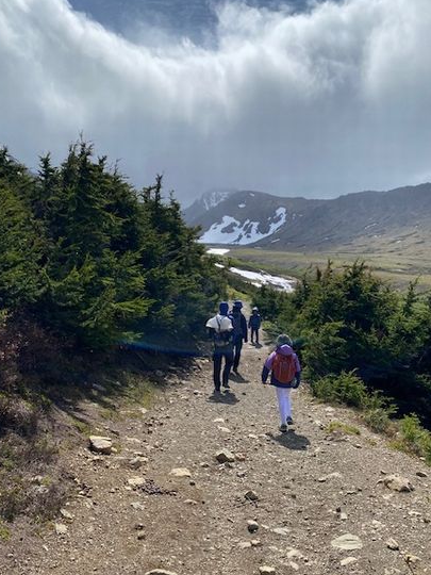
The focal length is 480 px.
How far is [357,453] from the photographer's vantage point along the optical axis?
967 cm

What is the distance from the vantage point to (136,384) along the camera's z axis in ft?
44.1

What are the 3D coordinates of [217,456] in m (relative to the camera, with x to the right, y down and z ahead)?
(0.04, 3.20, 8.99)

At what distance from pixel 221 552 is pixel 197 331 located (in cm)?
1624

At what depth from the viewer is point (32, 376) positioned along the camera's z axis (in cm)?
962

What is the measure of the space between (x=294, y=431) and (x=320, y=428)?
2.45 feet

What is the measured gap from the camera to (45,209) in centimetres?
1531

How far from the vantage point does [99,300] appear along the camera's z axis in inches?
472

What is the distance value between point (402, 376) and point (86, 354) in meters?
13.1

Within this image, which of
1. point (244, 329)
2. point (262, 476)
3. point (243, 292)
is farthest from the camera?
point (243, 292)

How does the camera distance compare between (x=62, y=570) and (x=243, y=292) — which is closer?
(x=62, y=570)

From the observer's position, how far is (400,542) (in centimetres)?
610

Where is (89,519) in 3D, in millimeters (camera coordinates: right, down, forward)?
(-1649, 3041, 6205)

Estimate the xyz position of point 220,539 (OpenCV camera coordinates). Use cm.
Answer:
(7, 331, 621)

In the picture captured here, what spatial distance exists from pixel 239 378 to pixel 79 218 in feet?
26.9

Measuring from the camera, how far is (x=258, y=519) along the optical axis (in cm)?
679

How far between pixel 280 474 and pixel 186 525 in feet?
8.31

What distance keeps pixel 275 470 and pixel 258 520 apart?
196 centimetres

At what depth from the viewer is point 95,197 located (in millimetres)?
14106

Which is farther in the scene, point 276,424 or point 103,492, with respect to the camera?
point 276,424

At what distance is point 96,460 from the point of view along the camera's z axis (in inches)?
311

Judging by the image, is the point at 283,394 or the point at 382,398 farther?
the point at 382,398

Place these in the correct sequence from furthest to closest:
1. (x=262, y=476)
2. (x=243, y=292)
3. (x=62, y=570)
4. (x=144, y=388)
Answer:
(x=243, y=292)
(x=144, y=388)
(x=262, y=476)
(x=62, y=570)
